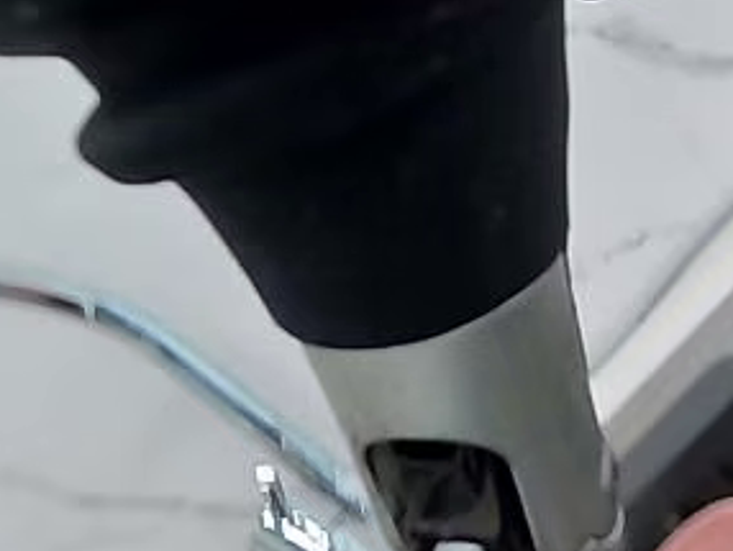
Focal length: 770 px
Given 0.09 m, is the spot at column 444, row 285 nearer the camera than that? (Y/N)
Y
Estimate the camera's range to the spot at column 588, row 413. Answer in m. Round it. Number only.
0.07
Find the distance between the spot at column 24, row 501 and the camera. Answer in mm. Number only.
522
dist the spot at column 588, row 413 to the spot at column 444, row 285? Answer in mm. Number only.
24
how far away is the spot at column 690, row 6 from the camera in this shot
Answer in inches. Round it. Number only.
18
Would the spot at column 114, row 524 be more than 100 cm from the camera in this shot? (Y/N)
N
